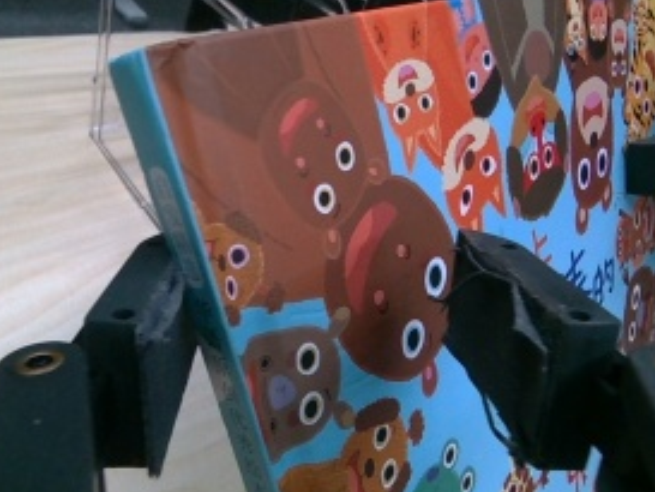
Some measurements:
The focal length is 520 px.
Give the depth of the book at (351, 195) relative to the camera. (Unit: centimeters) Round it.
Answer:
10cm
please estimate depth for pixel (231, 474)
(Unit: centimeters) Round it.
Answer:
23cm
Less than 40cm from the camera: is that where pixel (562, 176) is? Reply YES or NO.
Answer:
YES
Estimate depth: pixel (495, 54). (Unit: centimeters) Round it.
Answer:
14cm
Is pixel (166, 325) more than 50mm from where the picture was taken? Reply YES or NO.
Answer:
YES
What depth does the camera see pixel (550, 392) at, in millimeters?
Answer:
74mm
